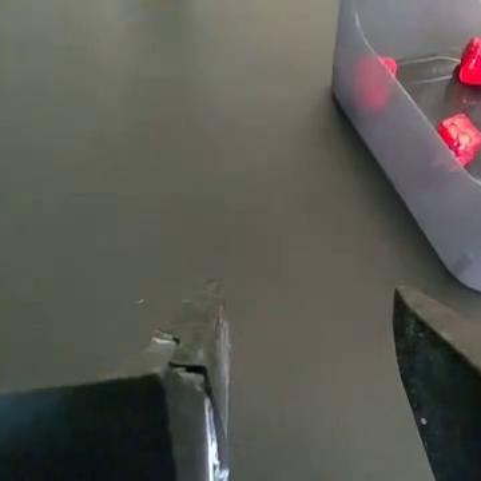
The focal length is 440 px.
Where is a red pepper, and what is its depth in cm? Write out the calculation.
Position in the image: (462, 135)
Endpoints: (449, 117), (474, 153)
Size in pixels = √((474 - 449)² + (153 - 117)²) = 44 px
True size ≈ 2.6 cm
Distance from the camera = focal length × true size / size in pixels = 440 × 2.6 / 44 = 26.0 cm
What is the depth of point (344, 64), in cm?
26.8
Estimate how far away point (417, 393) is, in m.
0.09
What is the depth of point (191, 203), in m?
0.24
